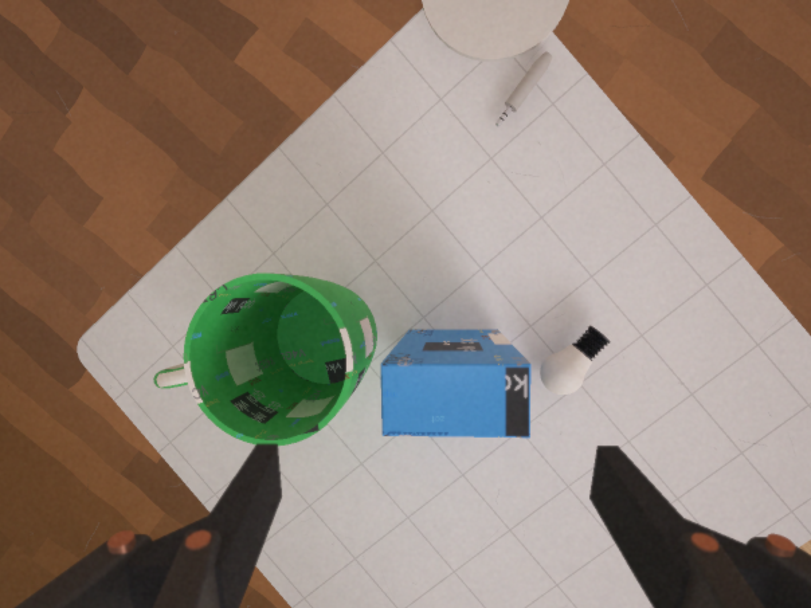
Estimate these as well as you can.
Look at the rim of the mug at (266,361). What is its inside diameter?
78 millimeters
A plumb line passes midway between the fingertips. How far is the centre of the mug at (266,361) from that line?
85 millimeters
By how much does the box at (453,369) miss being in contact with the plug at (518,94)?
131 millimeters
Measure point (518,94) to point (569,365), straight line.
172 millimeters
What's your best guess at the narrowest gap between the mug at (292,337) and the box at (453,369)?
17 millimeters
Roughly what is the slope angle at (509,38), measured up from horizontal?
0 deg
